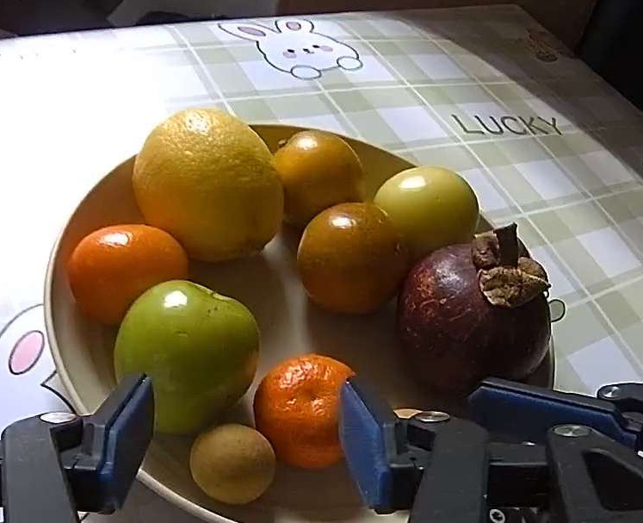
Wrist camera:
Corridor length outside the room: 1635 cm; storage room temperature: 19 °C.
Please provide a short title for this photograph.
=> Assorted Fruit on a Table
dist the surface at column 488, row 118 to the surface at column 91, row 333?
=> It's about 29.2 cm.
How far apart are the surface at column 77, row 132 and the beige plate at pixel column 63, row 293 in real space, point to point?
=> 12.5 cm or so.
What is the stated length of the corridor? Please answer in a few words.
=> 1635 cm
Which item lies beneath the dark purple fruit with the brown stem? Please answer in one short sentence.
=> The dark purple fruit is on a beige plate.
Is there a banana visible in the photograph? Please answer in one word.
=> No
